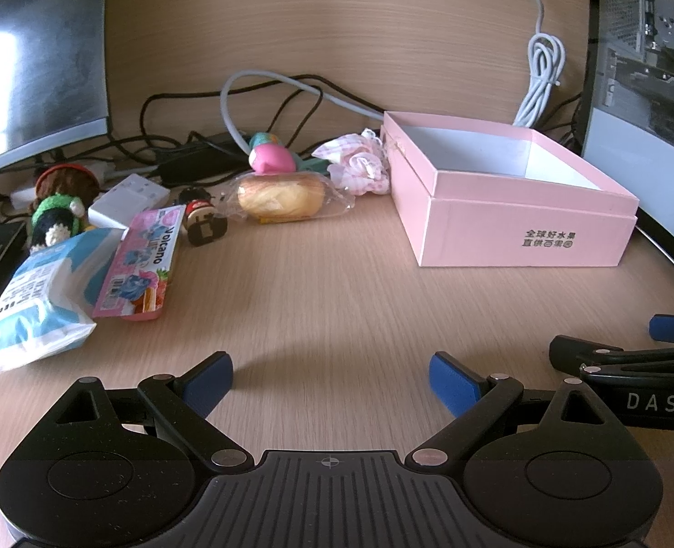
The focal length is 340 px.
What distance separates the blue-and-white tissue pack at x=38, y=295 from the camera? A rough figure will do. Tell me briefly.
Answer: I'd estimate 13 cm.
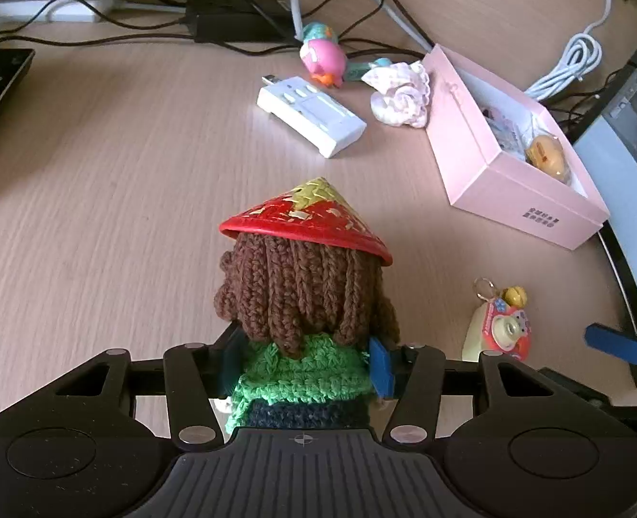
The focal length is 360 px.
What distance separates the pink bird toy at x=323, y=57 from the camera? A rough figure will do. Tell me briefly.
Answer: I'd estimate 29 cm.
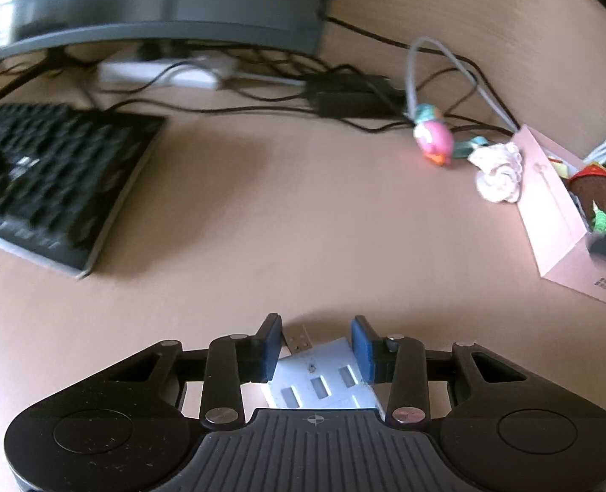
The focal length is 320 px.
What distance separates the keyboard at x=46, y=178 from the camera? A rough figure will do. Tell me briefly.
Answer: I'd estimate 16 cm.
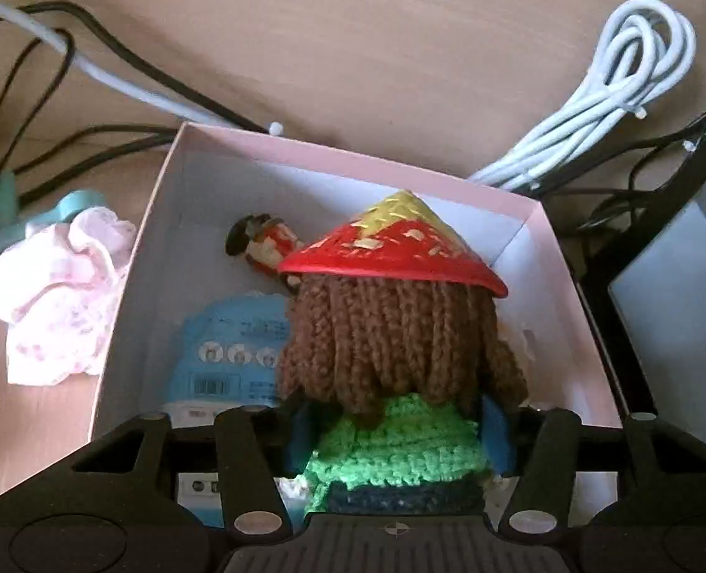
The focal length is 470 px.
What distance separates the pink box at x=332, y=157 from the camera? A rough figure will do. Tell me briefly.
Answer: I'd estimate 21 cm.
